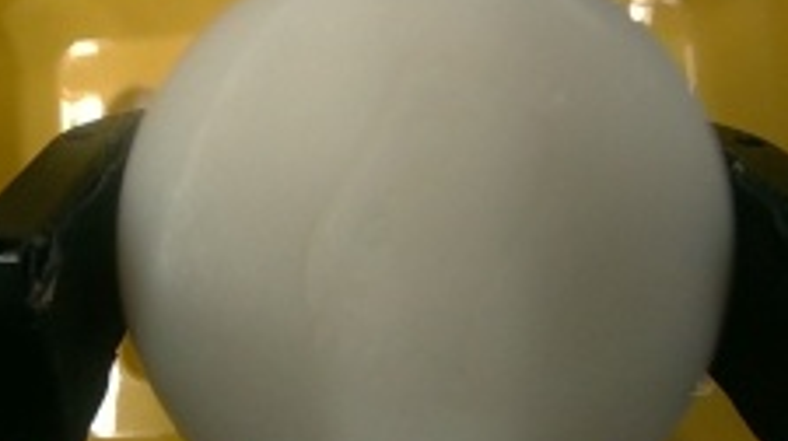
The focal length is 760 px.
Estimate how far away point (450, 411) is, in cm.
6.4
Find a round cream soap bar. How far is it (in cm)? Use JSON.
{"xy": [425, 225], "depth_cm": 6.4}
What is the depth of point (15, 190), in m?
0.072
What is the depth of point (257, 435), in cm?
6.5
